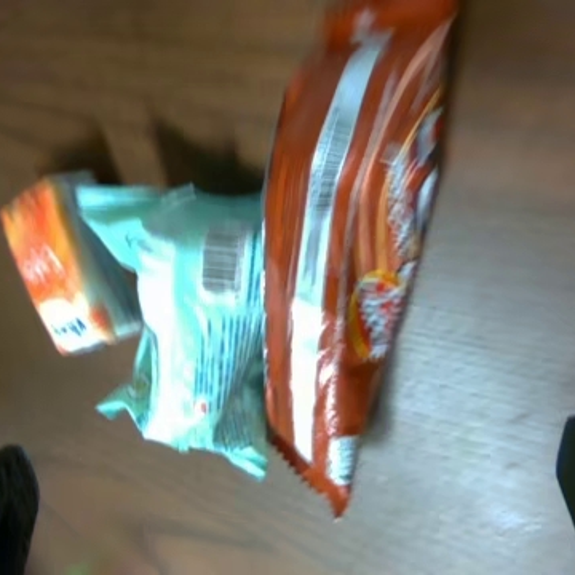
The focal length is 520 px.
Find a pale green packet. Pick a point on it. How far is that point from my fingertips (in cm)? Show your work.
Where the fingertips would meet: at (280, 475), depth: about 9.5 cm
Pale green packet: at (181, 233), depth: about 17.6 cm
Forward = object depth - fingertip depth = 17.6 - 9.5 = 8.1 cm
Right of the fingertips: about -3.4 cm
Down from the fingertips: about -5.2 cm
Distance = sqrt(forward^2 + right^2 + down^2) = sqrt(8.1^2 + (-3.4)^2 + (-5.2)^2) = 10.2 cm
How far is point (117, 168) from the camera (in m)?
0.23
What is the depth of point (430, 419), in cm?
19.3
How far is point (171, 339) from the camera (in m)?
0.18
